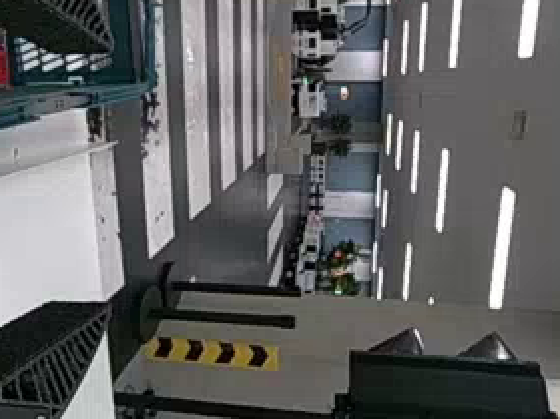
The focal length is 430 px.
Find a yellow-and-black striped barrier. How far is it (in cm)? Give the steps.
Pixel: (192, 352)
Endpoints: (148, 347), (277, 359)
Size in the image = sqrt((277 - 148)**2 + (359 - 347)**2) = 130 px
True size ~ 76.3 cm
Distance = focal length * true size / size in the image = 430 * 76.3 / 130 = 252.4 cm
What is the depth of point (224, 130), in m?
4.15
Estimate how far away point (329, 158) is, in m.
12.52
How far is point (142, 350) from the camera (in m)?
2.51
